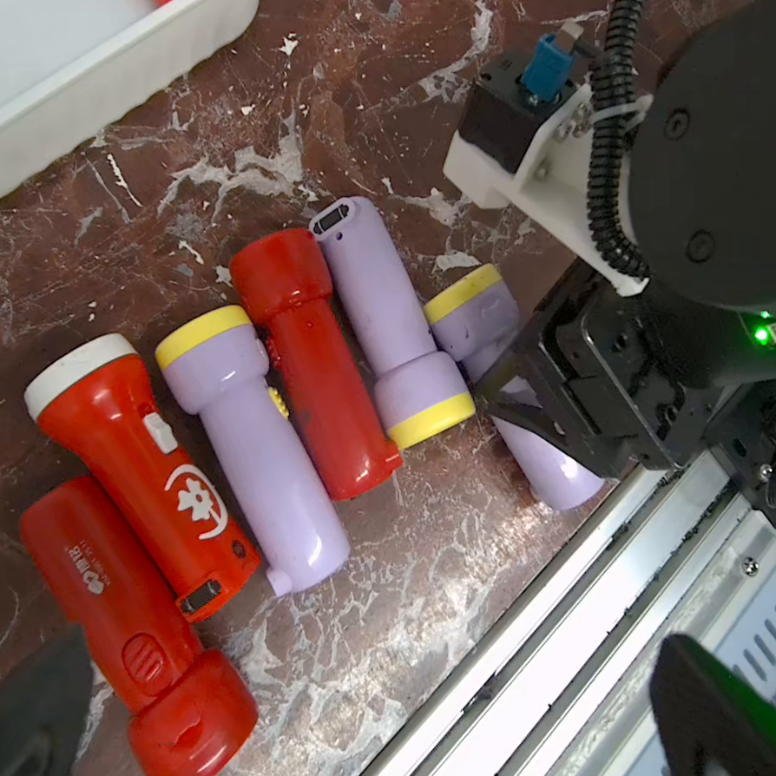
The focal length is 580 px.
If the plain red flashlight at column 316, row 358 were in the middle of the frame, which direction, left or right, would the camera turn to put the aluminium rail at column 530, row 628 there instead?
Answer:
right
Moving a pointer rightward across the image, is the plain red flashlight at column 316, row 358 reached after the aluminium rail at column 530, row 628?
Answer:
no
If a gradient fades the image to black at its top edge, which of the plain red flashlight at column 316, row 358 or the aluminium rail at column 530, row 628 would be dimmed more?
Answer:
the plain red flashlight
